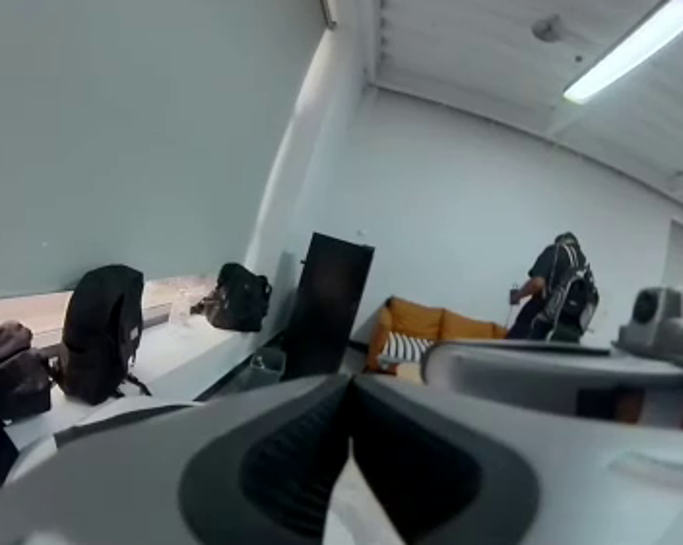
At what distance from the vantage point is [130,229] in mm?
887

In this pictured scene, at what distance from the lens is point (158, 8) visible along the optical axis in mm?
573

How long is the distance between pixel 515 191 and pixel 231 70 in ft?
9.238

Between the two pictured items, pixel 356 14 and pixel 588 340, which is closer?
pixel 356 14

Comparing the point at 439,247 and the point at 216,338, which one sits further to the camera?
the point at 439,247

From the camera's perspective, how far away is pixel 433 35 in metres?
1.933

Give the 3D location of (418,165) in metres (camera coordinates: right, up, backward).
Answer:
(0.781, 1.069, -2.779)

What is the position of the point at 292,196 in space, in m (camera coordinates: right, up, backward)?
(-0.337, 0.509, -1.919)

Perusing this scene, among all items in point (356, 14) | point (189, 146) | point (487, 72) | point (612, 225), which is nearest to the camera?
point (189, 146)

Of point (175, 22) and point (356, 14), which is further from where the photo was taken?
point (356, 14)

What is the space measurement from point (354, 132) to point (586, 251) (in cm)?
283.7

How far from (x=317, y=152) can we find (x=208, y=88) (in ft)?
3.563

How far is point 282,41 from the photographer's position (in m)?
1.294

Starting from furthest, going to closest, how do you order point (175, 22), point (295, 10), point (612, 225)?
point (612, 225) > point (295, 10) > point (175, 22)

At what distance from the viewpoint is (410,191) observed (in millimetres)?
2799

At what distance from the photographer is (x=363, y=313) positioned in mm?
2905

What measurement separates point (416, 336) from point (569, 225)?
2029 mm

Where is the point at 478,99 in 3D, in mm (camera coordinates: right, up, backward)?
(1451, 1777, -2578)

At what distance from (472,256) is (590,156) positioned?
72.13 inches

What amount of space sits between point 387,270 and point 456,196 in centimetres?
102.4

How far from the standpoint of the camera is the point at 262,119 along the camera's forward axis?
1.479 meters

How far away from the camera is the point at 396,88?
265.9 centimetres

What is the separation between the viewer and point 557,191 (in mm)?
2638
